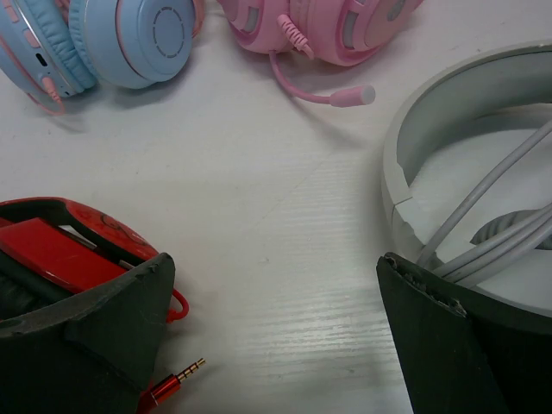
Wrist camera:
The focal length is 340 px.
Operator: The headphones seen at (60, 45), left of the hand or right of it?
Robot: left
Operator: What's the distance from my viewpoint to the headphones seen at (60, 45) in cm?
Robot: about 23.3 cm
